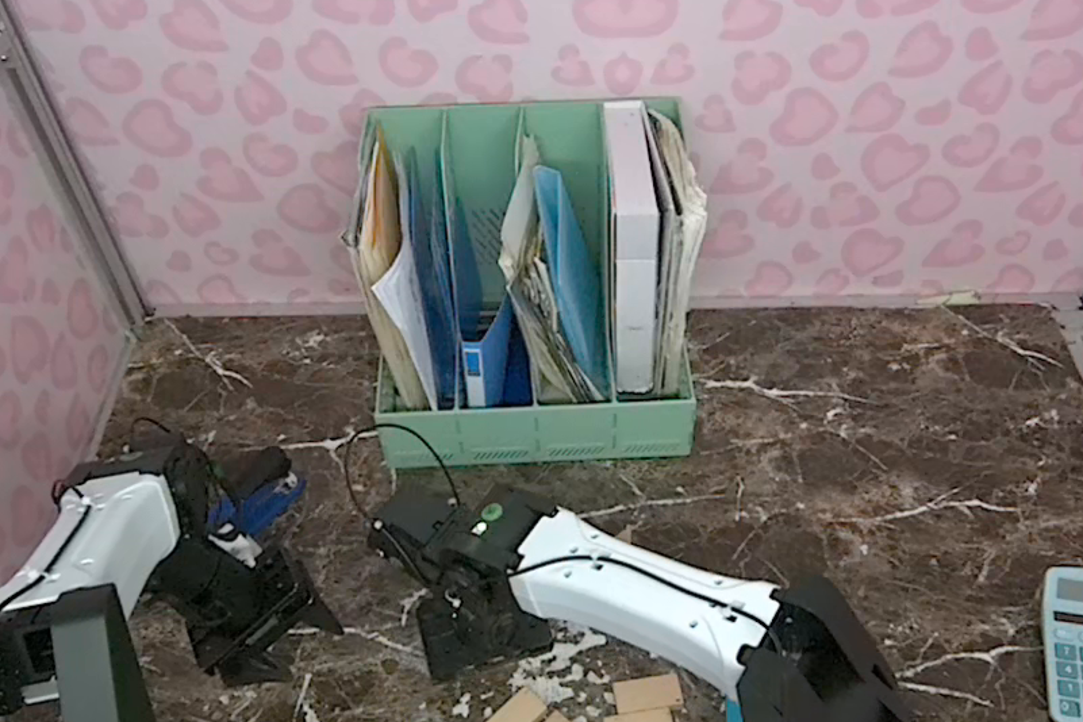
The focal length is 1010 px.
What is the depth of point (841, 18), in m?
1.00
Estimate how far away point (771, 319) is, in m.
1.23
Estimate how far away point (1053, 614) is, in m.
0.94
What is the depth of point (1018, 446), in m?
1.10
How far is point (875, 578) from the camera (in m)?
1.00
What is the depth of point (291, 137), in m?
1.09
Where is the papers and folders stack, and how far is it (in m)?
(552, 306), 0.970 m
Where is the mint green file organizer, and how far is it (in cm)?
(530, 264), 95.6 cm
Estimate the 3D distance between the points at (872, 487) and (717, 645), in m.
0.53
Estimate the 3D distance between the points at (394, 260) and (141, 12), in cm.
36.3
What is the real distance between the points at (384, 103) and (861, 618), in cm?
70.9
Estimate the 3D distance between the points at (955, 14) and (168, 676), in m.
0.98
